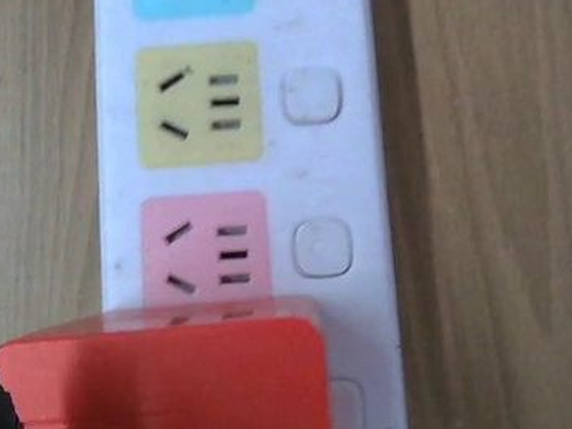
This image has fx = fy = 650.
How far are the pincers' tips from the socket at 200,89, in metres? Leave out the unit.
0.104

